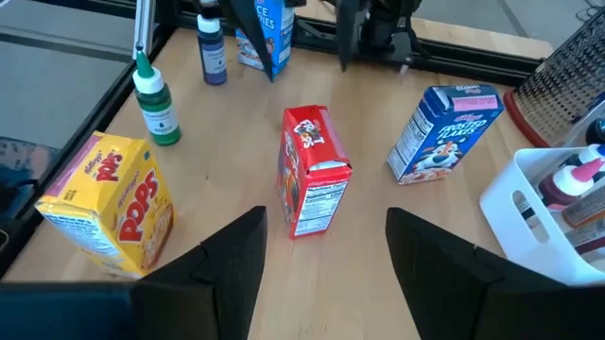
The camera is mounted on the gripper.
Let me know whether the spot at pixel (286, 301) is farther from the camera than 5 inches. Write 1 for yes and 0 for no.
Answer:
1
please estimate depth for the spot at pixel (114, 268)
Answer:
Around 10.3 inches.
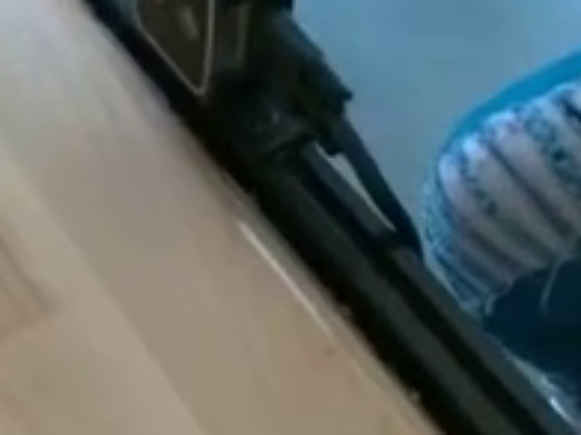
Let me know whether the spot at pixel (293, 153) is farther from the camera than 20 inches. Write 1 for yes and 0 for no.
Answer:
0
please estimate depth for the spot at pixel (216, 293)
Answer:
Around 10.5 inches.
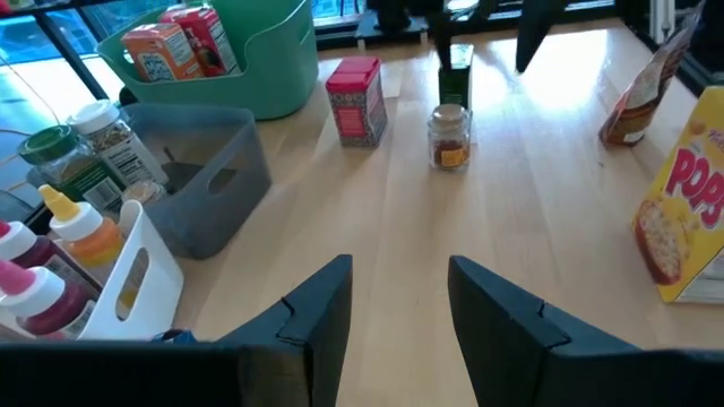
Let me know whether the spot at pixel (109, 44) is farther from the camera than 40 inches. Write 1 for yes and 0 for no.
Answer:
0
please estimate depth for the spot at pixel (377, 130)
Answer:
Around 16.5 inches.
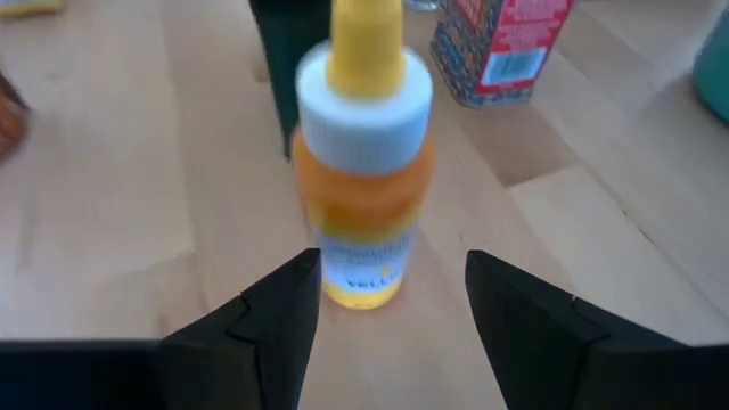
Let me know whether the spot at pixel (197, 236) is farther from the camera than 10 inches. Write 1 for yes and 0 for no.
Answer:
0
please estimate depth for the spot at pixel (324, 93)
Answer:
Around 2.8 inches.
